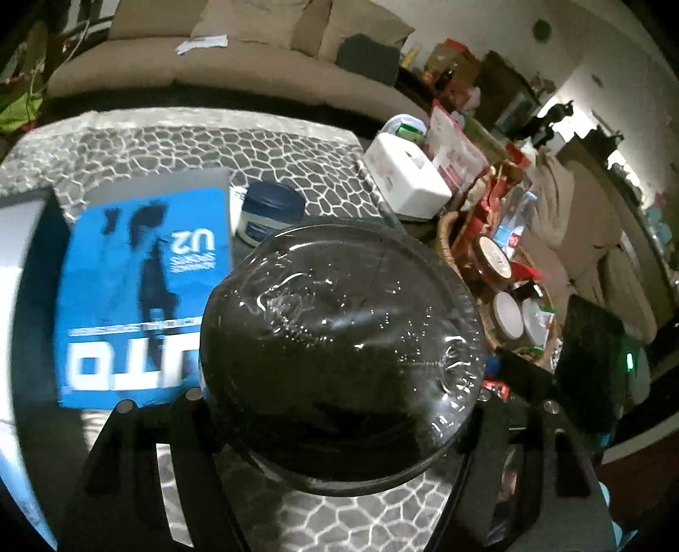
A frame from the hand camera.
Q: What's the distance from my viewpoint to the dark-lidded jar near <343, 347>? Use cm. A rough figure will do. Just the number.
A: 8
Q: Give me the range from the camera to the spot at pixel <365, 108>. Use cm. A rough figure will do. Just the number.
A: 102
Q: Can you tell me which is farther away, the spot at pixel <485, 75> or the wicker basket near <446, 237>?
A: spot at pixel <485, 75>
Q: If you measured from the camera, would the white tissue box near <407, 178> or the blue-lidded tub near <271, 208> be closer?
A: blue-lidded tub
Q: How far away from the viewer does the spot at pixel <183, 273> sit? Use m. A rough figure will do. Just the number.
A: 0.17
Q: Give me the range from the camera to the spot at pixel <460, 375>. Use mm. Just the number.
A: 72
